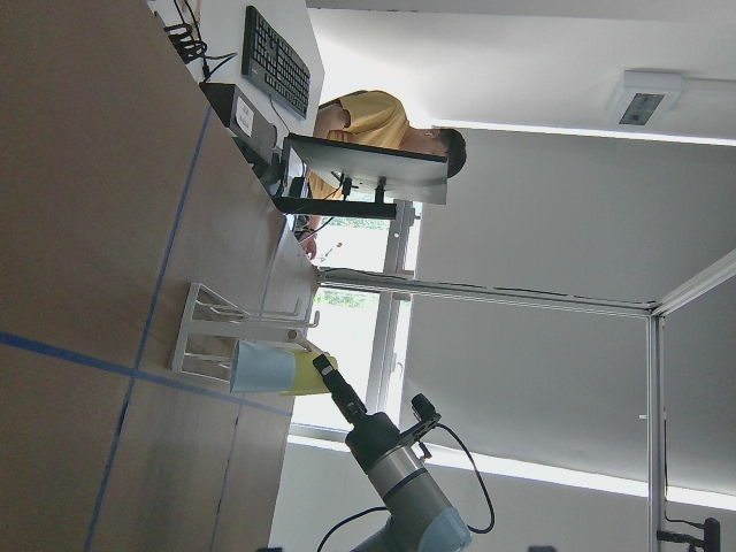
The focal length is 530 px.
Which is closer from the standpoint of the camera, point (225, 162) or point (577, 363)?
point (225, 162)

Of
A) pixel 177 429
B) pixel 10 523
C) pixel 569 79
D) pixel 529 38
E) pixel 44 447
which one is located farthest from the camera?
pixel 569 79

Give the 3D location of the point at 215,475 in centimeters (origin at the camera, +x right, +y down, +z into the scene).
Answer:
(-27.6, 35.5, 96.5)

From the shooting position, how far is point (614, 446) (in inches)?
95.04

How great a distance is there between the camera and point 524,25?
2.176 m

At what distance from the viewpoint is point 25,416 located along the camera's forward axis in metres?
0.500

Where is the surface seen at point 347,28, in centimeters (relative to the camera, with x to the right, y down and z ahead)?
(-9.1, -109.9, 234.2)

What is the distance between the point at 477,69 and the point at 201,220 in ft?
6.715

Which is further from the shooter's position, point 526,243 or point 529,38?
point 526,243

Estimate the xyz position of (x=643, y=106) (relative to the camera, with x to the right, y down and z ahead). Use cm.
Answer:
(125.4, -78.8, 243.5)

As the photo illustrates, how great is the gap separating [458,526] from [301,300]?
0.809 m

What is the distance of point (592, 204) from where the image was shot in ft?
8.877

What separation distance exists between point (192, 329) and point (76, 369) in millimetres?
215

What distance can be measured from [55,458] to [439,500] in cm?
44.9

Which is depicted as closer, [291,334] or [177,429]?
[291,334]

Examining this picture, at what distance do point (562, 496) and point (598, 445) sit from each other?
285 mm

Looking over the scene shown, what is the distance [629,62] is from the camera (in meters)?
2.294

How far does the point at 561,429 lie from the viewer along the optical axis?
2462 millimetres

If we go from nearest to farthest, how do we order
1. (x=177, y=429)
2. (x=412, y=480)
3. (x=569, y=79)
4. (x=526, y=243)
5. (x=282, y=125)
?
(x=412, y=480), (x=177, y=429), (x=282, y=125), (x=569, y=79), (x=526, y=243)

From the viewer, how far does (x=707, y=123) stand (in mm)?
2574

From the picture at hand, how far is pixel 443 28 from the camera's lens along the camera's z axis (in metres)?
2.256

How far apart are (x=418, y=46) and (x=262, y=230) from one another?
1.687 m

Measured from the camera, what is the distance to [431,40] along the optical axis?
2.344m
